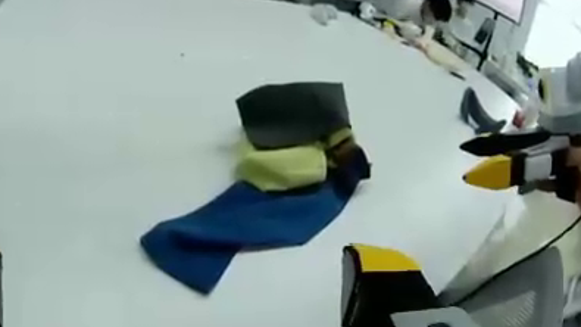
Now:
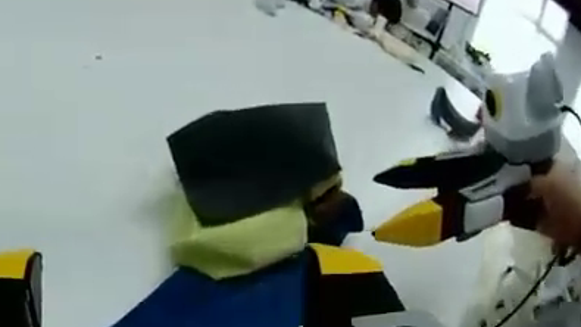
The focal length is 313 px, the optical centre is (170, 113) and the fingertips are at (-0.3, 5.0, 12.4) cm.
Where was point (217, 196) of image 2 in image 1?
[266, 134]
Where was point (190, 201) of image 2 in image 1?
[248, 135]
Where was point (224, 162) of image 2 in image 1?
[271, 114]
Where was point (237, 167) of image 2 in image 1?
[280, 118]
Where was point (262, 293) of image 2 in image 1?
[296, 204]
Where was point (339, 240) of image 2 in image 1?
[353, 185]
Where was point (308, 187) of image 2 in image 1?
[327, 136]
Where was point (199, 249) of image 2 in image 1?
[251, 167]
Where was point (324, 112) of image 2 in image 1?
[341, 90]
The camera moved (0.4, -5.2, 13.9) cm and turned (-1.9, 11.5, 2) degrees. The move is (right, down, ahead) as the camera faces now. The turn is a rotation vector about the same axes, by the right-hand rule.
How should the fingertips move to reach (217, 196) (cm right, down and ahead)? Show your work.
Match in image 1: (266, 134)
Lens distortion: small
Corrected for the turn = (266, 134) rotated by (1.9, -11.5, -2) degrees = (201, 121)
Shift in y = 121 - 196 = -75 px
Pixels from centre = 121 - 113 = 8 px
Depth = (focal length * move down - pixels from centre * move ahead) / shift = (313 * (-5.2) - 8 * 13.9) / (-75) = (-1627.6 - 111.2) / (-75) = -1738.8 / (-75) = 23.2 cm
Right of the camera ≈ 3.6 cm
Down from the camera ≈ 6.4 cm
From the fingertips = (right, down, depth) - fingertips = (3.6, 6.4, 23.2) - (-0.3, 5.0, 12.4) = (3.9, 1.4, 10.8) cm
Between the fingers? no
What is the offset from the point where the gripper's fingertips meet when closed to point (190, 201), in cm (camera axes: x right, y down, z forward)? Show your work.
Match in image 1: (248, 135)
Lens distortion: small
Corrected for the turn = (248, 135) rotated by (1.9, -11.5, -2) degrees = (184, 123)
Shift in y = 123 - 201 = -78 px
Pixels from centre = 123 - 113 = 10 px
Depth = (focal length * move down - pixels from centre * move ahead) / shift = (313 * (-5.2) - 10 * 13.9) / (-78) = (-1627.6 - 139) / (-78) = -1766.6 / (-78) = 22.6 cm
Right of the camera = (x - centre x) * depth / focal length = (190 - 170) * 22.6 / 313 = 1.4 cm
Down from the camera = (y - centre y) * depth / focal length = (201 - 113) * 22.6 / 313 = 6.4 cm
From the fingertips = (right, down, depth) - fingertips = (1.4, 6.4, 22.6) - (-0.3, 5.0, 12.4) = (1.7, 1.4, 10.2) cm
Between the fingers? no
